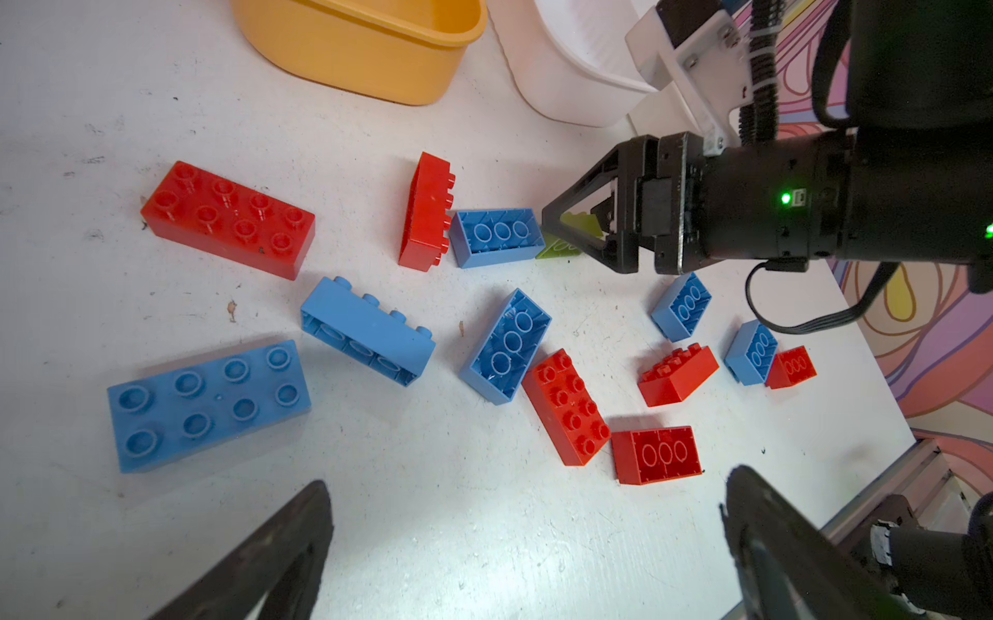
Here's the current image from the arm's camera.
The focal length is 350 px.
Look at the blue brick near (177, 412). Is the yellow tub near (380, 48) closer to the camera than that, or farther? Farther.
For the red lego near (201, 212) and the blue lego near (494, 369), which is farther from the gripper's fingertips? The red lego.
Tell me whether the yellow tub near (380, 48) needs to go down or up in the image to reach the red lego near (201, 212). Down.
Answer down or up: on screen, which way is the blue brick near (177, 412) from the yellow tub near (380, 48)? Down.
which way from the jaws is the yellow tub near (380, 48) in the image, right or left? Left.
